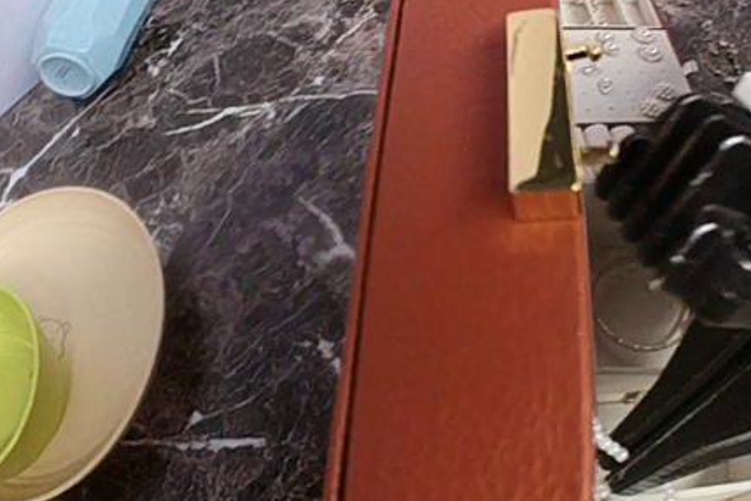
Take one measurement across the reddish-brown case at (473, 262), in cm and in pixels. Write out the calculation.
Physical size ≈ 2.7 cm
Opposite edges: (359, 262), (585, 262)
Size in the image = 585 - 359 = 226 px
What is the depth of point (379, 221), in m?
0.076
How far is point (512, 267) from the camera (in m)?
0.071
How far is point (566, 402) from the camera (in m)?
0.062
